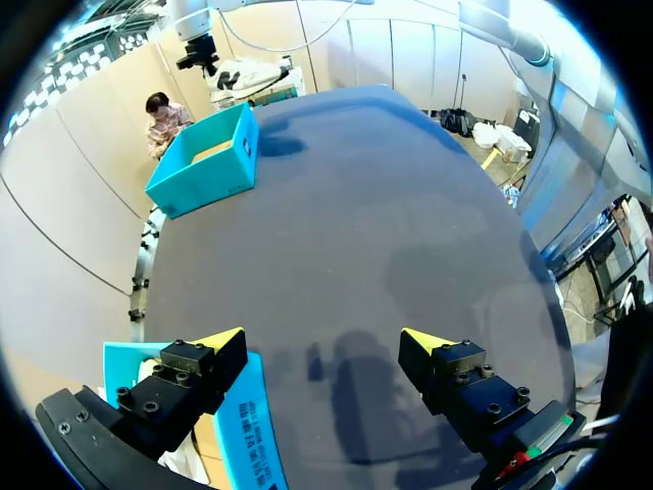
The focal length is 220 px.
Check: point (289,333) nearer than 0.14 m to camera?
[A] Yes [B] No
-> [B] No
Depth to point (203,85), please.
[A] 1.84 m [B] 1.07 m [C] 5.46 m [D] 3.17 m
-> [A] 1.84 m
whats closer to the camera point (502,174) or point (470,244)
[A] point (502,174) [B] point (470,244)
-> [B] point (470,244)
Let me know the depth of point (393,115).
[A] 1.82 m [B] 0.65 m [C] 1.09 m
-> [B] 0.65 m
